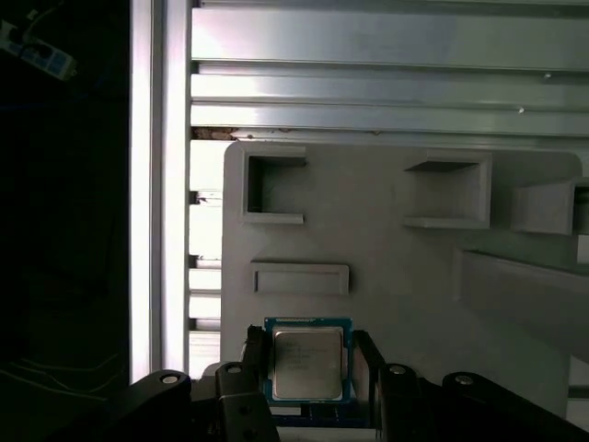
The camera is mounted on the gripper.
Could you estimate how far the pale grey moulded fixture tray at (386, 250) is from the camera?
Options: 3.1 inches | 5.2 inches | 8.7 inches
8.7 inches
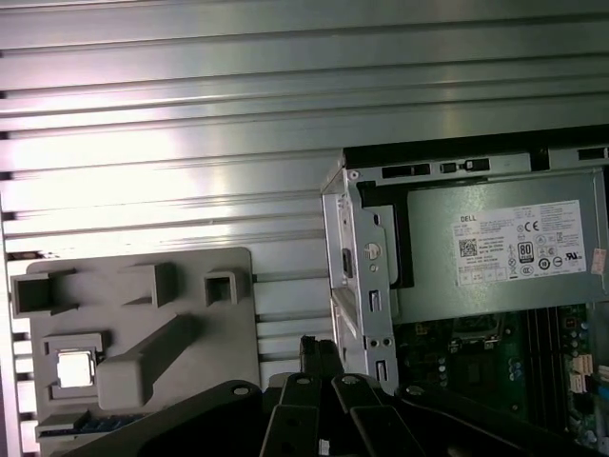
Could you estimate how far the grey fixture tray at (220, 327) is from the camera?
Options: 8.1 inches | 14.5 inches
14.5 inches
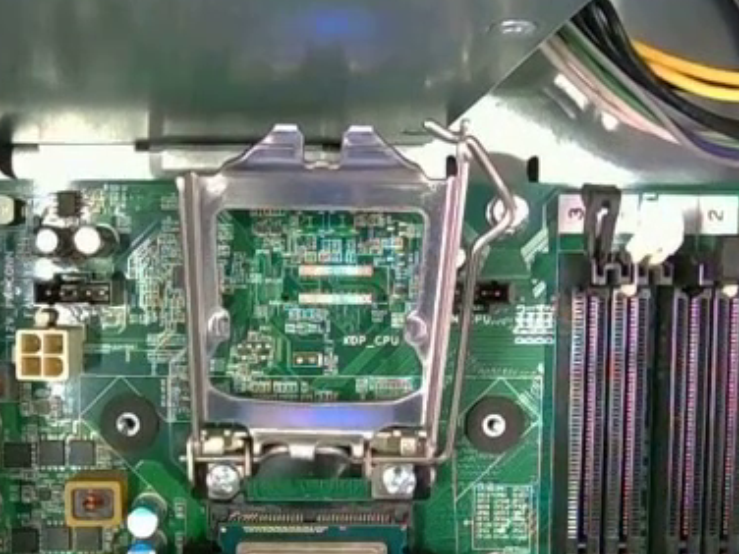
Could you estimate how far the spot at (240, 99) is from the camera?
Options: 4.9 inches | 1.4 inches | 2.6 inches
4.9 inches
